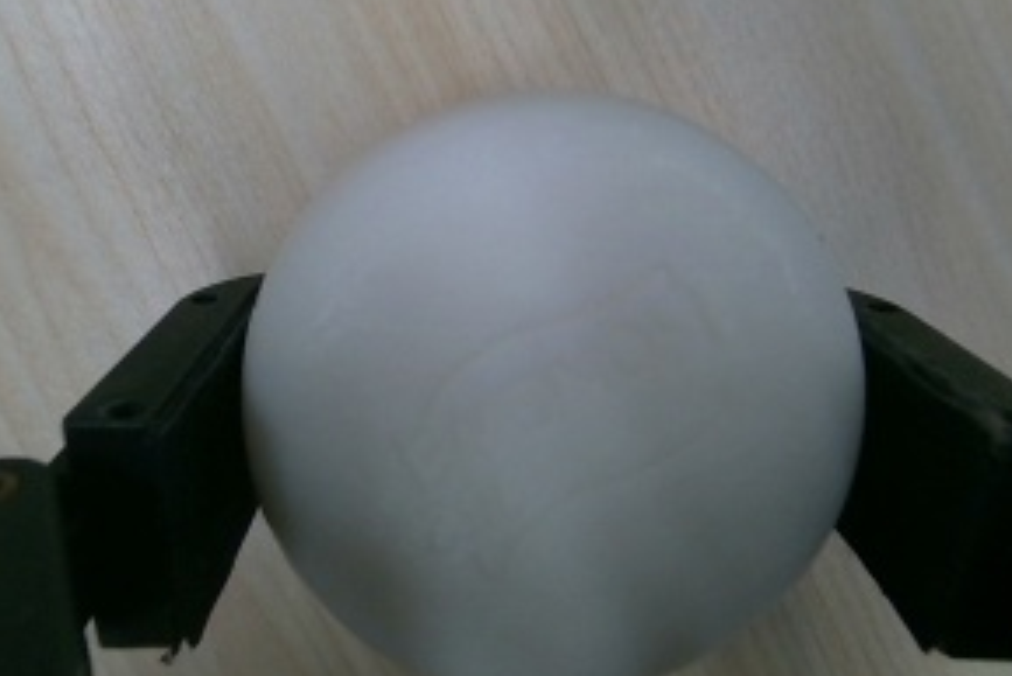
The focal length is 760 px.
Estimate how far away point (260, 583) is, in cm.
11.6
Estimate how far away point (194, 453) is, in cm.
6.8
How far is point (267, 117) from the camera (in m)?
0.106
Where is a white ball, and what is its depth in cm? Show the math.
Location: (555, 362)
Opposite edges: (246, 390), (859, 390)
Size in the image = 859 - 246 = 613 px
True size ≈ 5.7 cm
Depth = focal length · true size / size in the image = 760 · 5.7 / 613 = 7.1 cm
